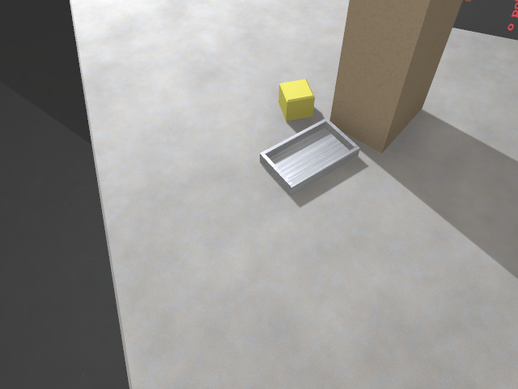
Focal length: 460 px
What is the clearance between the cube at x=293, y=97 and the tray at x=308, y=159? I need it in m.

0.016 metres.

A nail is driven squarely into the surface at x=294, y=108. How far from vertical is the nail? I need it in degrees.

90°.

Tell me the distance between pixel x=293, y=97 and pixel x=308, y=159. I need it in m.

0.056 metres.

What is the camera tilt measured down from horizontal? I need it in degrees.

54°.

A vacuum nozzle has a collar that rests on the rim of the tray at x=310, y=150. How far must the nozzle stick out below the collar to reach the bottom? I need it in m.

0.008 metres.

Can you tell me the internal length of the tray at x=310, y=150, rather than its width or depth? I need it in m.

0.065 metres.

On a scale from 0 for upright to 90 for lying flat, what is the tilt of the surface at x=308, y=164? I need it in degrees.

90°.

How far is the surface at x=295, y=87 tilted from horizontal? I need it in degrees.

0°.

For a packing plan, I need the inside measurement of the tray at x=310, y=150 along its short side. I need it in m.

0.037 metres.

